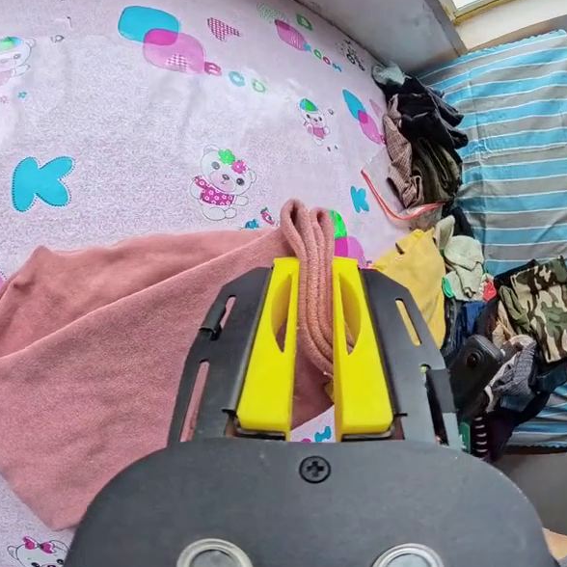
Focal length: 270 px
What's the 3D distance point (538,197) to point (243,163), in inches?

57.7

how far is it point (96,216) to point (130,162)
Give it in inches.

4.6

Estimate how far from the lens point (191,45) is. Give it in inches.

19.9

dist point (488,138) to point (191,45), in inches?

60.7

